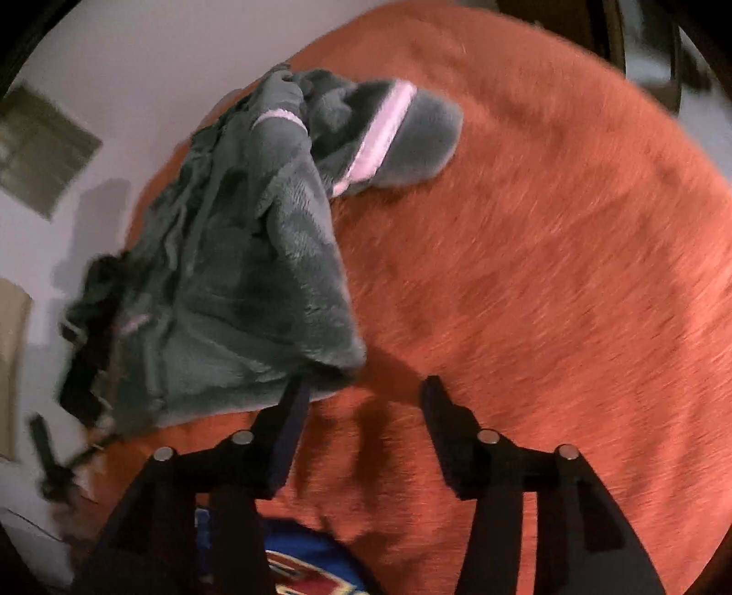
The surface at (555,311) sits 111 millimetres from the camera.
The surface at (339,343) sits 144 millimetres from the camera.
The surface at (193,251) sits 309 millimetres from the camera.
